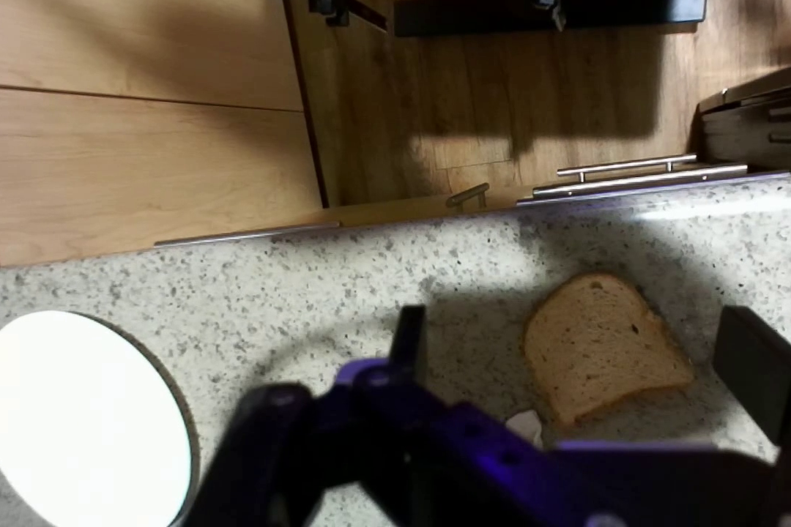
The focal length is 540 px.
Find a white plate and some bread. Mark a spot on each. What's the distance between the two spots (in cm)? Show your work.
White plate: at (92, 432), depth ≈ 47.6 cm
Bread: at (603, 353), depth ≈ 35.0 cm
Offset in the image plane ≈ 43.0 cm
Depth offset = 47.6 - 35.0 = 12.6 cm
Distance = √(offset in the image plane² + depth offset²) = √(43.0² + 12.6²) = 44.8 cm
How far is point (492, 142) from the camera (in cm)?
124.0
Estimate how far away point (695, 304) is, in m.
0.34
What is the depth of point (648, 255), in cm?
34.1
